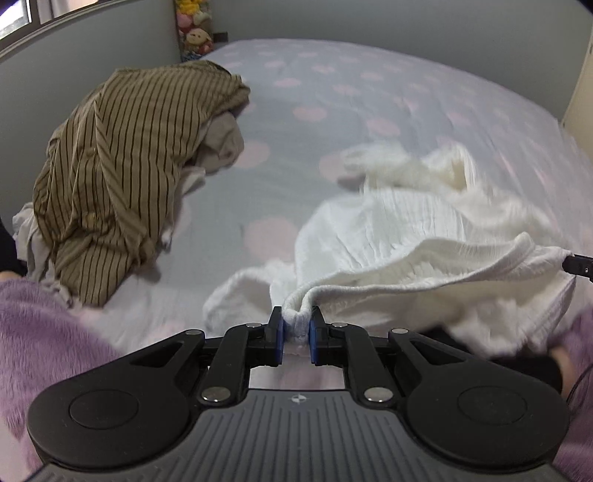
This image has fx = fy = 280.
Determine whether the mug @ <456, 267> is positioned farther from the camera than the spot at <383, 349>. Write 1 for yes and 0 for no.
No mug in this image.
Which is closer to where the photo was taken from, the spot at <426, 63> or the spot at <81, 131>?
The spot at <81, 131>.
